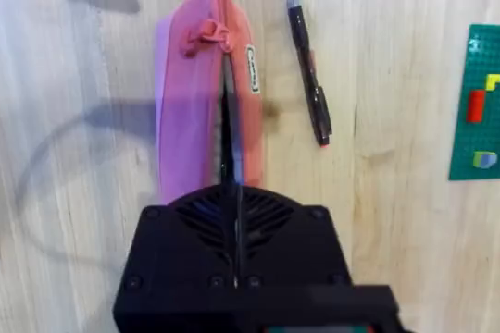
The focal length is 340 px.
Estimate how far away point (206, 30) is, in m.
0.200
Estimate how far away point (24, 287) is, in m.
0.308
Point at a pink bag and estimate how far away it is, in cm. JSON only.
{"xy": [203, 35], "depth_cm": 20.1}
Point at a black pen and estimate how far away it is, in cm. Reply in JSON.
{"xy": [314, 91], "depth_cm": 31.3}
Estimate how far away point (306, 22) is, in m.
0.305
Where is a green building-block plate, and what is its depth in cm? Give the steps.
Position in the image: (491, 59)
Opposite edges: (487, 25), (487, 178)
Apparent size = 178 − 25 = 153 px
Real size ≈ 16.2 cm
Distance from the camera = focal length × real size ÷ apparent size = 340 × 16.2 ÷ 153 = 36.0 cm
